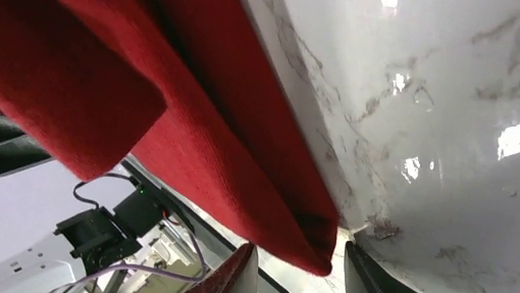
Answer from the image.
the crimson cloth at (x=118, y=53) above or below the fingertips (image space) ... Above.
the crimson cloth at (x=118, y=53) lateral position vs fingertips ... Left: 37 millimeters.
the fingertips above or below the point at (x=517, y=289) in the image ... Above.
